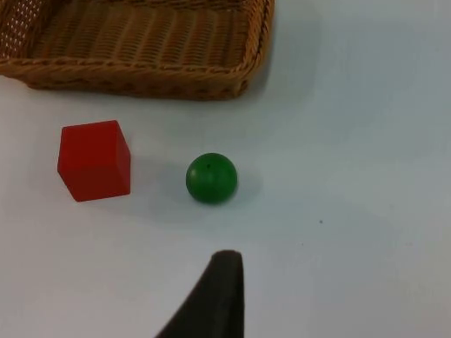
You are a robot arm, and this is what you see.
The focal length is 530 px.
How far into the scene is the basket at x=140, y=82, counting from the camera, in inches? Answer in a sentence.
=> From the viewpoint of this photo, the basket at x=140, y=82 is 20.2 inches away.
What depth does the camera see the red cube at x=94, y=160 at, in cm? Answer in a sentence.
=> The distance from the camera to the red cube at x=94, y=160 is 43.4 centimetres.
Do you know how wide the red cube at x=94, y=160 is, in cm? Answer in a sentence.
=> The real-world width of the red cube at x=94, y=160 is close to 6.3 centimetres.
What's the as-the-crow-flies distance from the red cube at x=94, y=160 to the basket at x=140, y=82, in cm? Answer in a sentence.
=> distance from the red cube at x=94, y=160 to the basket at x=140, y=82 is roughly 11.0 centimetres
